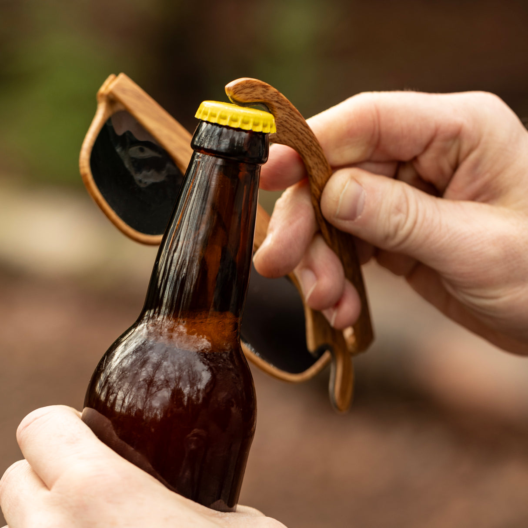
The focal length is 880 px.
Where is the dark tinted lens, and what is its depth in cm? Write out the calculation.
Pixel: (135, 175)
Edges: (110, 118), (162, 232)
Size in pixels = √((162 - 110)² + (232 - 118)²) = 125 px
Real size ≈ 6.2 cm
Depth = focal length · real size / size in pixels = 880 · 6.2 / 125 = 43.6 cm
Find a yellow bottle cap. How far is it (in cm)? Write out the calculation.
Pixel: (236, 116)
Edges: (198, 108), (274, 124)
Size in pixels = √((274 - 198)² + (124 - 108)²) = 78 px
Real size ≈ 2.8 cm
Depth = focal length · real size / size in pixels = 880 · 2.8 / 78 = 31.6 cm
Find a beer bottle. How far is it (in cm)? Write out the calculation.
Pixel: (193, 326)
Edges: (168, 485), (231, 104)
Size in pixels = √((231 - 168)² + (485 - 104)²) = 386 px
Real size ≈ 14.2 cm
Depth = focal length · real size / size in pixels = 880 · 14.2 / 386 = 32.4 cm
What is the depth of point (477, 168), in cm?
43.4
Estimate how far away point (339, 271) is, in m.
0.454
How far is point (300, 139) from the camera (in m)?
0.376
